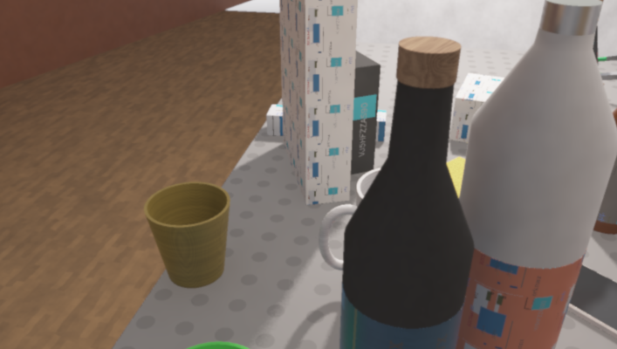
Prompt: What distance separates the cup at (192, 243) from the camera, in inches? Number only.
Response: 20

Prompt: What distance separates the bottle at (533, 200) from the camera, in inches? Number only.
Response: 12

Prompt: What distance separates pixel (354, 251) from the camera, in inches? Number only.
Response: 12

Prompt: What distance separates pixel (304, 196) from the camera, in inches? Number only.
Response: 28

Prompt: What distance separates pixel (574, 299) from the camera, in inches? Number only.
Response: 21

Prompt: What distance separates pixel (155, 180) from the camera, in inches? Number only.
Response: 89

